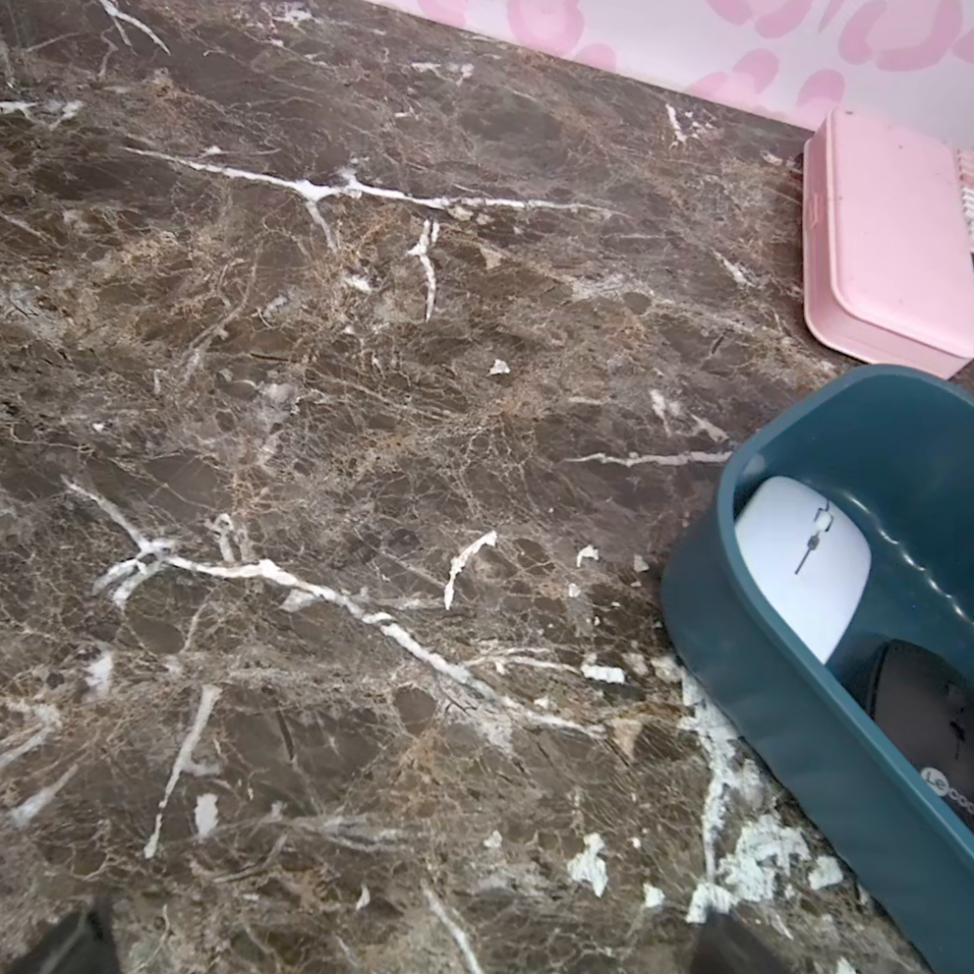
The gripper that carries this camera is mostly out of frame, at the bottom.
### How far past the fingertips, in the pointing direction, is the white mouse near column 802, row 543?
18.5 cm

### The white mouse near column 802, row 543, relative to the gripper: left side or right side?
right

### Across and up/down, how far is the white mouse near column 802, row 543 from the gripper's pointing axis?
right by 16.7 cm, down by 2.4 cm

